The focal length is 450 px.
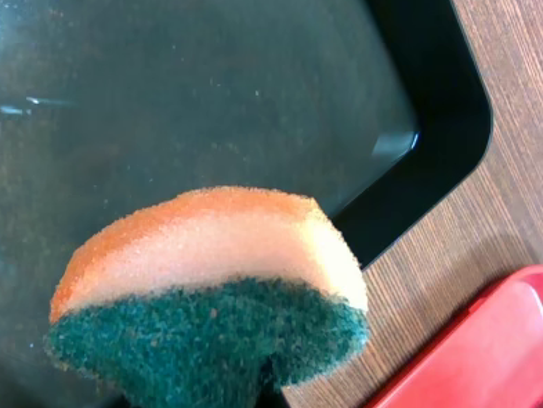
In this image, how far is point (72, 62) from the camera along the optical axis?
172 millimetres

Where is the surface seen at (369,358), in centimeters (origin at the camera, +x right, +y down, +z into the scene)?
(5.6, 9.1, 27.1)

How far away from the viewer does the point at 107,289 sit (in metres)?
0.063

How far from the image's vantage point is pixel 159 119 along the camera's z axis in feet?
0.630

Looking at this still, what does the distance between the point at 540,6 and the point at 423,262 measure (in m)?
0.169

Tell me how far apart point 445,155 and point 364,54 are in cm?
6.5

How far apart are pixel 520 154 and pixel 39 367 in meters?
0.300

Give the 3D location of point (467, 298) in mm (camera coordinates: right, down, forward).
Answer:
(123, 60, 301)

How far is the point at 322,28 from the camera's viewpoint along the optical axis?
0.221m

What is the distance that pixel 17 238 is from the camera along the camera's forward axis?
0.172m

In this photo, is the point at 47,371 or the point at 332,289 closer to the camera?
the point at 332,289

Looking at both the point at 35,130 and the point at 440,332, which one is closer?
the point at 35,130

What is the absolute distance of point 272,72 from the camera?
0.213 m

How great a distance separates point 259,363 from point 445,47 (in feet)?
0.631

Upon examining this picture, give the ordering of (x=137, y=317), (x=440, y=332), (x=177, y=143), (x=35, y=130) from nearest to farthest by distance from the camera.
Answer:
(x=137, y=317)
(x=35, y=130)
(x=177, y=143)
(x=440, y=332)

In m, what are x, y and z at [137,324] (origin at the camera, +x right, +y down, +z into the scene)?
(-0.019, 0.017, 0.063)

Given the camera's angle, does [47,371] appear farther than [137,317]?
Yes

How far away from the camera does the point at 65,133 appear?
6.89 inches

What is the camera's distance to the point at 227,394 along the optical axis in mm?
69

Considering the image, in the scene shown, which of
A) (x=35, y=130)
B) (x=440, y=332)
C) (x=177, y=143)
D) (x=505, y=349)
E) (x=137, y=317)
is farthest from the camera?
(x=505, y=349)

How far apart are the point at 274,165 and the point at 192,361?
16.2cm

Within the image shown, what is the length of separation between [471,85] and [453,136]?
0.089ft

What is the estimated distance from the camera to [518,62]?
0.289m
